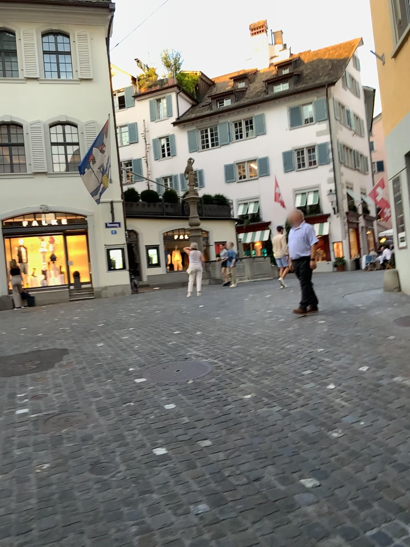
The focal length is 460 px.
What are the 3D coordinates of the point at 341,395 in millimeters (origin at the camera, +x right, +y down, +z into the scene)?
(1114, 1033, 3688)

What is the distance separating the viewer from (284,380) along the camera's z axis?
4141 mm

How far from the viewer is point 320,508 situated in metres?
2.27

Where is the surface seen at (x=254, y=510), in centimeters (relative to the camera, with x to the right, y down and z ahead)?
(25, 122, 229)

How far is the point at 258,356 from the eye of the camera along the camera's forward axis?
16.3 ft

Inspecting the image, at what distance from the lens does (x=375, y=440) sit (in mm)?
2916

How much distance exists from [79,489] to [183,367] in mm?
2316

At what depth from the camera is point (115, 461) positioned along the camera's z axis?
2.82 meters

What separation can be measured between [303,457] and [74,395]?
7.31ft

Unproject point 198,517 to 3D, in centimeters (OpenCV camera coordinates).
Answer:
(-3, 123, 225)

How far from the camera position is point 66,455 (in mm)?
2936

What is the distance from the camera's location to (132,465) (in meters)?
2.76

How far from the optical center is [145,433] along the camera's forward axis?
10.5ft

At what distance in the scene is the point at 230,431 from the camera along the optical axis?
10.4 ft
